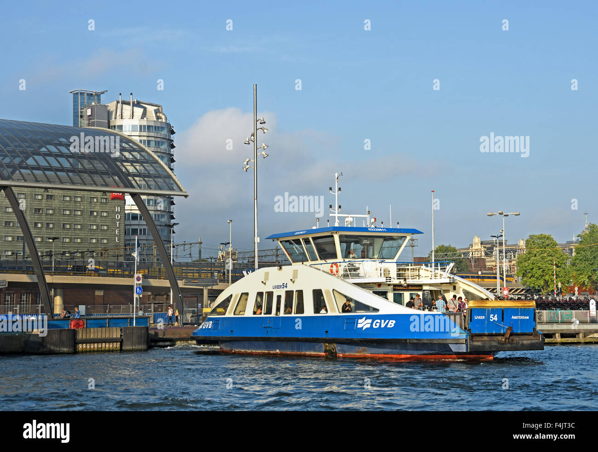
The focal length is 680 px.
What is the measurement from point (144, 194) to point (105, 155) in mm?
4953

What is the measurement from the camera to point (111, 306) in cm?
5781

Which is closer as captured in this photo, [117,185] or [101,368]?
[101,368]

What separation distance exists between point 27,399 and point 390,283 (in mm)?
17665

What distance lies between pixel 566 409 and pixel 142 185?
1509 inches

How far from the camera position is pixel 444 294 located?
113ft

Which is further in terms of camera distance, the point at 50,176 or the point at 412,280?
the point at 50,176

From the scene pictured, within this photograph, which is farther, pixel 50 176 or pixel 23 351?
pixel 50 176

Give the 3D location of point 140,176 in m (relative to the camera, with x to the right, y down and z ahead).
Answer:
(-12.03, -3.78, 51.53)

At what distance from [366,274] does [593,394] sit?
14.0m

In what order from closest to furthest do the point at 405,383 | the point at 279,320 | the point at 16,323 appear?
the point at 405,383 → the point at 279,320 → the point at 16,323

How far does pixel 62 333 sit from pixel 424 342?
823 inches

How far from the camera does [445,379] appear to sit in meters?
23.8

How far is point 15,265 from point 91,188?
1303 inches

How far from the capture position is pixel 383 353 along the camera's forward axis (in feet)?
97.2

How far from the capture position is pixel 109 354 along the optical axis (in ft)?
123

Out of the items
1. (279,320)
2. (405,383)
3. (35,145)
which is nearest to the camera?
(405,383)

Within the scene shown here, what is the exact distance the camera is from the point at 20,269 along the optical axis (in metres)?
75.9

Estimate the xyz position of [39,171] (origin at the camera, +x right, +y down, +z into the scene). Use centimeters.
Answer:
(-1796, -379, 4681)

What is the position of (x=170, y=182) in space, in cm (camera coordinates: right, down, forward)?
(-993, -339, 5247)

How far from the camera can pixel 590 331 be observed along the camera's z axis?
45781 millimetres

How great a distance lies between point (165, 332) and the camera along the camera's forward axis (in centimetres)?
4384

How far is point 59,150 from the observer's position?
5100cm
